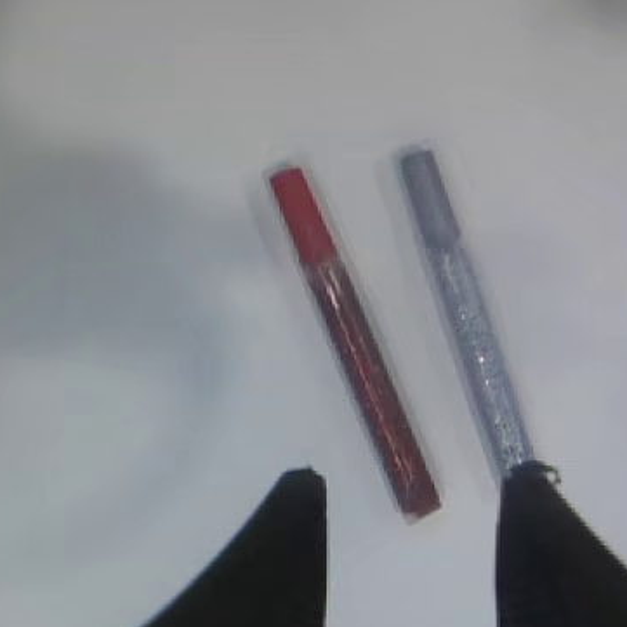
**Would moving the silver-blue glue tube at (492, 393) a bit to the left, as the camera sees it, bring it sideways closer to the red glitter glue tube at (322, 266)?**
yes

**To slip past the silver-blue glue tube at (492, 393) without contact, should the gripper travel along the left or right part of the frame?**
left

